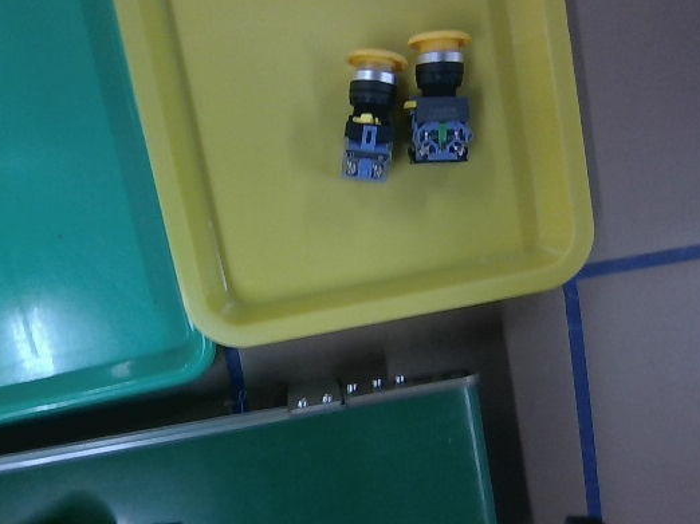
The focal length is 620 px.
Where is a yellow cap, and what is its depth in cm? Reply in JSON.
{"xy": [436, 40], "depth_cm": 37.1}
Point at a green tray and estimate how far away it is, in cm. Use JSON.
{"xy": [36, 302], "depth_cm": 41.8}
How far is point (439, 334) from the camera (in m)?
0.43
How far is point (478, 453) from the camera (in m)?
0.37
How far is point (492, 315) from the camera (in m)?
0.43
